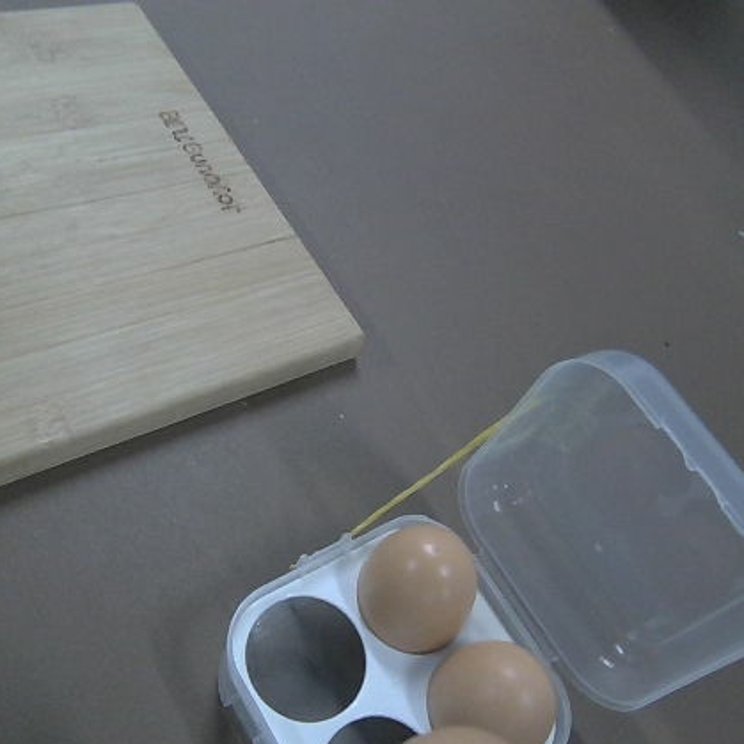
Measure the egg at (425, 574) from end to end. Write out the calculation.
Actual size ≈ 4.4 cm
Endpoints: (382, 640), (453, 534)
Size in pixels = √((453 − 382)² + (640 − 534)²) = 128 px
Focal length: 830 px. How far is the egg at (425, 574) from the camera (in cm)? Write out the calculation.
Distance from the camera = focal length × actual size ÷ size in pixels = 830 × 4.4 ÷ 128 = 28.5 cm
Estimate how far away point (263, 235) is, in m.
0.393
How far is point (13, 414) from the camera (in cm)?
30.6
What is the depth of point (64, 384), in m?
0.319
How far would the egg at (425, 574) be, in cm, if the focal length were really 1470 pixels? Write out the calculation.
Distance from the camera = focal length × actual size ÷ size in pixels = 1470 × 4.4 ÷ 128 = 50.5 cm
